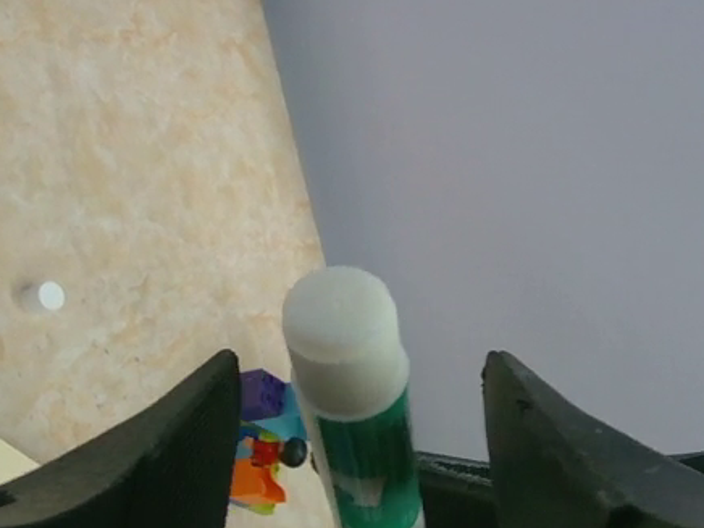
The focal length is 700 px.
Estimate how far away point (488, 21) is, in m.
0.774
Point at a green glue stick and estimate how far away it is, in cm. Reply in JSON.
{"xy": [339, 318], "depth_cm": 10.2}
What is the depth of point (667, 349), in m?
0.720
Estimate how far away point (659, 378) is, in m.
0.726
